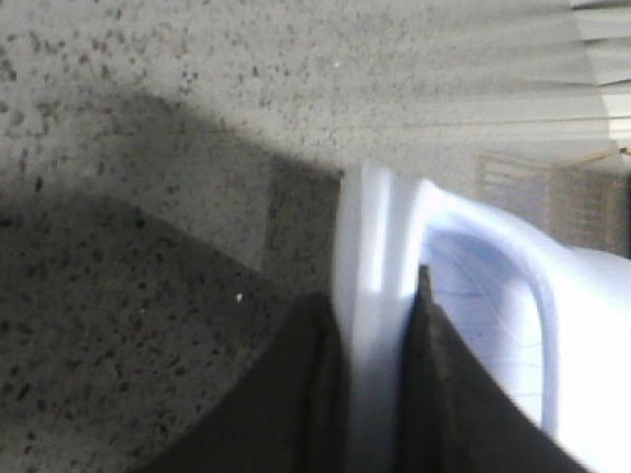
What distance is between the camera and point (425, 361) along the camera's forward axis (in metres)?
0.100

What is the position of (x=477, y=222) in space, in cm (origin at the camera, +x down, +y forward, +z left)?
(-0.3, 16.1, -3.6)

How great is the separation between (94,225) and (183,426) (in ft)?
0.180

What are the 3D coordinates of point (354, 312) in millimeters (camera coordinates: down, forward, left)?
(12, 117, -6)

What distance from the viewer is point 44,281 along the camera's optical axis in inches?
5.52

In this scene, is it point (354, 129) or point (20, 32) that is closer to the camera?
point (20, 32)

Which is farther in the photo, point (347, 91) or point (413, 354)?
point (347, 91)

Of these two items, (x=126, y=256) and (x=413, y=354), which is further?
(x=126, y=256)

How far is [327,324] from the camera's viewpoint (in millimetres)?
114

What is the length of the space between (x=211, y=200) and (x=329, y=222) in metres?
0.067

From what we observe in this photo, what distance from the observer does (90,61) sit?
14.8 cm

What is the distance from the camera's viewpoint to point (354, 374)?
0.373ft

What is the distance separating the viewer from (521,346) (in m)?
0.198

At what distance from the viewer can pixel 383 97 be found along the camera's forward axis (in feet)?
0.934

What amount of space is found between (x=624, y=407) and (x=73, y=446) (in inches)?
4.68

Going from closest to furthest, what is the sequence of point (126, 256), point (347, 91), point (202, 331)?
point (126, 256), point (202, 331), point (347, 91)

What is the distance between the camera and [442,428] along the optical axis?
82 millimetres

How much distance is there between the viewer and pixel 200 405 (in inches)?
7.20

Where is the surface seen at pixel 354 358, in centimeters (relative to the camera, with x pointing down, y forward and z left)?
(1.9, 11.4, -0.6)

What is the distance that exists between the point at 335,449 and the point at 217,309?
8.9 centimetres

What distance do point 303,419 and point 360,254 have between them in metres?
0.041

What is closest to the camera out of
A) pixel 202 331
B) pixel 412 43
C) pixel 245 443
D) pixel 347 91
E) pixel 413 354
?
pixel 245 443

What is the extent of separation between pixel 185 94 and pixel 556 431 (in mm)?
111
